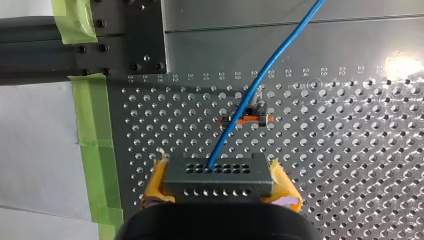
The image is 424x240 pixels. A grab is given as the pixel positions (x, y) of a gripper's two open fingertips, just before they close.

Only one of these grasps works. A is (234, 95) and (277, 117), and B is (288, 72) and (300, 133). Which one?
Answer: A

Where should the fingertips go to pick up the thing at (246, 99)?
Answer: [[220, 103], [280, 96]]

